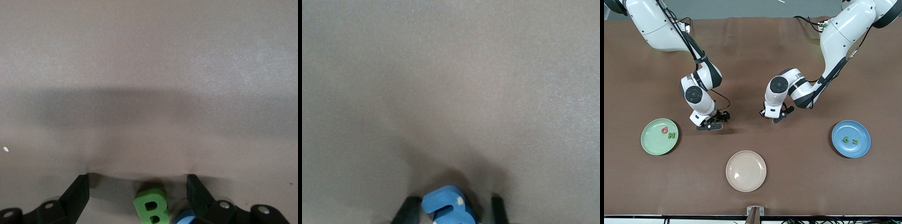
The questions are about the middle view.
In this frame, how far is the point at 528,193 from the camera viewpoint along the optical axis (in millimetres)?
146

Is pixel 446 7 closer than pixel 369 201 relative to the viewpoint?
Yes

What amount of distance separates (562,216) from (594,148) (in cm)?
4.6

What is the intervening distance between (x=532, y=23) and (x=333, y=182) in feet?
0.467

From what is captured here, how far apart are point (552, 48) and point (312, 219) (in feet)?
0.564

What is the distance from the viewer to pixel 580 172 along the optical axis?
0.142 m

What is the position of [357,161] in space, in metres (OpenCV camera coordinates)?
(-0.054, 0.028, 0.150)

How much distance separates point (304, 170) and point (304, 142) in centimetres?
1.7

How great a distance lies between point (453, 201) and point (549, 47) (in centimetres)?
9.7

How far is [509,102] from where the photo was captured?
13.8cm

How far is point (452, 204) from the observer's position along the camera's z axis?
0.139m

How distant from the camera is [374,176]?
15.1 cm

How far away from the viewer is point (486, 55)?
0.440ft

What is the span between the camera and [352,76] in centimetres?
14.1

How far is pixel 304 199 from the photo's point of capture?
157 millimetres

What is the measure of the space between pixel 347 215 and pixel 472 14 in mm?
137

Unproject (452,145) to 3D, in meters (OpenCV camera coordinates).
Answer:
(0.001, 0.019, 0.144)

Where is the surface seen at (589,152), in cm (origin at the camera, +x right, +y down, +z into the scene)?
(7.9, 2.3, 13.9)

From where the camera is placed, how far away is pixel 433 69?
13.7 centimetres
